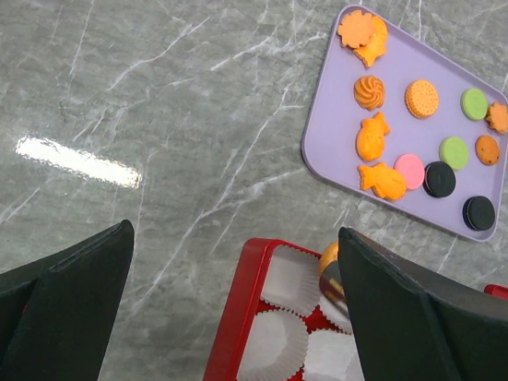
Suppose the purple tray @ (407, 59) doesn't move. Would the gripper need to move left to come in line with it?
no
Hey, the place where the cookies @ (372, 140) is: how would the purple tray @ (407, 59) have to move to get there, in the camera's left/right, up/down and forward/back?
64 millimetres left; 112 millimetres down; 51 millimetres back
